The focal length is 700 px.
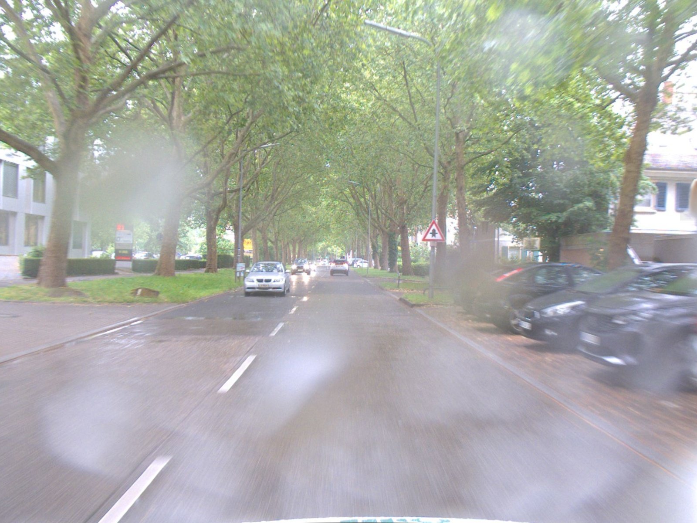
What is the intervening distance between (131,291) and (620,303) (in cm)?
2072

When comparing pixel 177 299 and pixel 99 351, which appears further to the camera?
pixel 177 299

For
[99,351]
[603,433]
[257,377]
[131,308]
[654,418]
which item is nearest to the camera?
[603,433]

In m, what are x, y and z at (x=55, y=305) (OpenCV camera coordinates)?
(-8.15, 1.16, 19.71)

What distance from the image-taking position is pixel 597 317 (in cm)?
916

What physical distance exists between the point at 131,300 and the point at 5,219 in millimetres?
35130

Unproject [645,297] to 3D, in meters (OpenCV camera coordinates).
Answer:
(3.71, 0.43, 8.74)

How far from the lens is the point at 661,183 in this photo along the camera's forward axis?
3839 centimetres

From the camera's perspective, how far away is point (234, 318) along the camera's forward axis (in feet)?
57.5

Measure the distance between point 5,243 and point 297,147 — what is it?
23346mm

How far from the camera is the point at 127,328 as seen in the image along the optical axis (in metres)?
15.4

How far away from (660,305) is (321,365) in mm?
4581

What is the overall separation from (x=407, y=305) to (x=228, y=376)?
49.6ft

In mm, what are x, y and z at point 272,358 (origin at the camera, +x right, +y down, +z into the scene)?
(-1188, 1434, 10939)

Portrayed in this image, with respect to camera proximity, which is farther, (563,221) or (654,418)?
(563,221)

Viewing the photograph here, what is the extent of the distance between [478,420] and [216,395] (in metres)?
3.03

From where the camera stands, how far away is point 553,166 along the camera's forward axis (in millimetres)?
38790

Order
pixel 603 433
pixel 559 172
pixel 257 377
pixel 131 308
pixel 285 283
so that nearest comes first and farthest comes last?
pixel 603 433 → pixel 257 377 → pixel 131 308 → pixel 285 283 → pixel 559 172

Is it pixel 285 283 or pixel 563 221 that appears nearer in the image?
pixel 285 283

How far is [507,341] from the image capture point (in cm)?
1314

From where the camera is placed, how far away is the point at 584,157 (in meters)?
33.2

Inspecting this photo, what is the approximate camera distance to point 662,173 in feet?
125

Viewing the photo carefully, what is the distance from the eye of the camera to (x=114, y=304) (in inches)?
832
